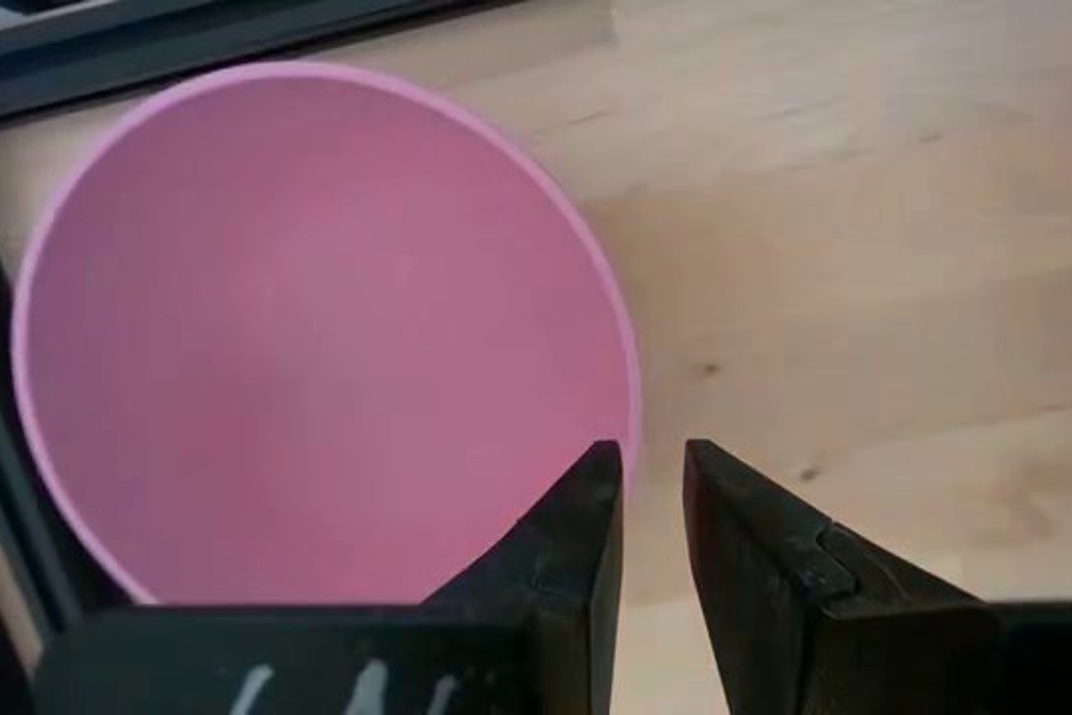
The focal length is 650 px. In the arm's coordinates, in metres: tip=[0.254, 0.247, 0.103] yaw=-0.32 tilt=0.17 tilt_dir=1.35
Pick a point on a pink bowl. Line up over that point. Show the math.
Pink bowl: pixel (322, 344)
Spot straight below the gripper: (635, 363)
Gap right in the image ~ -0.106 m
Gap up in the image ~ 0.007 m
Image right, in the arm's axes = (cos(yaw), sin(yaw)) = (cos(-0.32), sin(-0.32)) = (0.949, -0.315)
Image up, in the arm's axes = (-sin(yaw), cos(yaw)) = (0.315, 0.949)
Move = gap right * image right + gap up * image up = -0.106 * (0.949, -0.315) + 0.007 * (0.315, 0.949) = (-0.098, 0.040) m
Target = tip + move = (0.254, 0.247) + (-0.098, 0.040) = (0.156, 0.287) m
Distance to move = sqrt((-0.098)**2 + 0.040**2) = 0.106 m
Lined up to begin with (within 0.02 m)? 0.106 >= 0.02, so no
